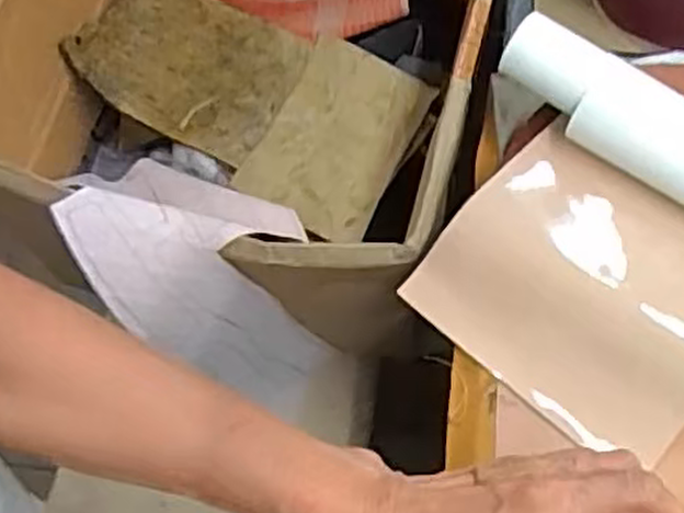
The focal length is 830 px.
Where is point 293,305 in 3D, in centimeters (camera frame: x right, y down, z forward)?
(-3.3, 3.4, 60.9)

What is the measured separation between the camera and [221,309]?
575 mm

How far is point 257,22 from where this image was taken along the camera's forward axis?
77.1 centimetres

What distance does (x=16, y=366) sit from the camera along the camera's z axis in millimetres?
326

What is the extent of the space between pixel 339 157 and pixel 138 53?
0.20 metres

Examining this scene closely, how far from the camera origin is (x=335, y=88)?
0.74 meters

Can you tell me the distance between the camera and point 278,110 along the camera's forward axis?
2.427 feet

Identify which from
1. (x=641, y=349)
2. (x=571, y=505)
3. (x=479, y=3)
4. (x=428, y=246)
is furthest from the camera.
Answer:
(x=479, y=3)

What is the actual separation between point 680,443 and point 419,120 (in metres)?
0.39

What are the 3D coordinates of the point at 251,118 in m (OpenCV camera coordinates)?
(-0.076, -0.120, 0.729)

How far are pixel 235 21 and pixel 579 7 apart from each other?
0.33 metres

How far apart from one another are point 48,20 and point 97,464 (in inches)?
15.85

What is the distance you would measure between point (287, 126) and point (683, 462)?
0.44 m

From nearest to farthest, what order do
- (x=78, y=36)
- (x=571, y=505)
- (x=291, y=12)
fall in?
1. (x=571, y=505)
2. (x=78, y=36)
3. (x=291, y=12)

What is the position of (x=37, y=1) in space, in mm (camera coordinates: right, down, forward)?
(-220, -187, 623)

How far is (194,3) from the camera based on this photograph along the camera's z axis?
77.0 cm

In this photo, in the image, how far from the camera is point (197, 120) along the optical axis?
2.371ft

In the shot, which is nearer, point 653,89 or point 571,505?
point 571,505

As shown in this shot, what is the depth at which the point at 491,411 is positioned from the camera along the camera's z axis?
468mm

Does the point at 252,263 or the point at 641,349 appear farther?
the point at 252,263

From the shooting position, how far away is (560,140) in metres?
0.52

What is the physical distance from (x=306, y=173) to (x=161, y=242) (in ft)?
0.70

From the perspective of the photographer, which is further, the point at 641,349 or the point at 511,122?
the point at 511,122
